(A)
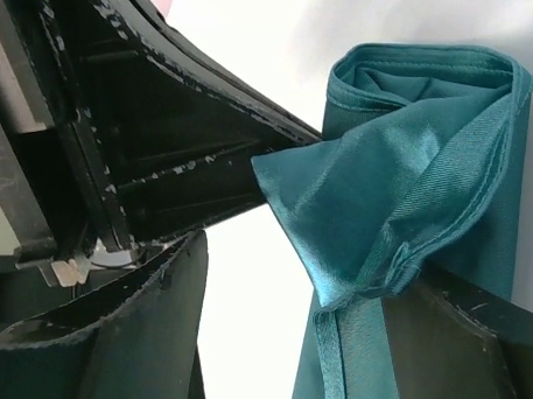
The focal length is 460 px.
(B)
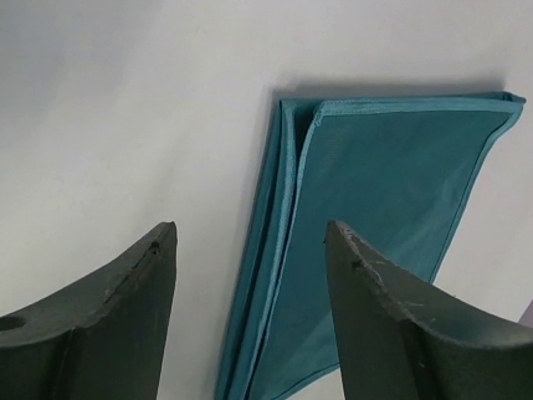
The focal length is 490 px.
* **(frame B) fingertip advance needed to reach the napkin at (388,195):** 5 inches
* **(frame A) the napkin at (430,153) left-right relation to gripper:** right
